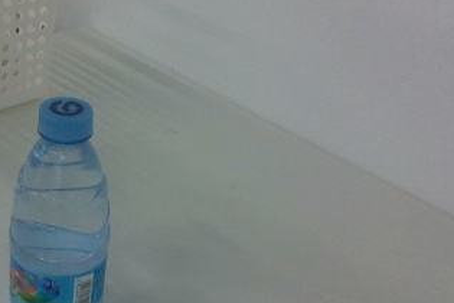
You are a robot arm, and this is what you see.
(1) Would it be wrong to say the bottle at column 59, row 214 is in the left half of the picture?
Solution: no
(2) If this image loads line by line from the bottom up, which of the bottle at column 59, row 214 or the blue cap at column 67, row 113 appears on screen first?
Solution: the bottle
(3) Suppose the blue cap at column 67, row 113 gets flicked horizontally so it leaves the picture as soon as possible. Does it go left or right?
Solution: left
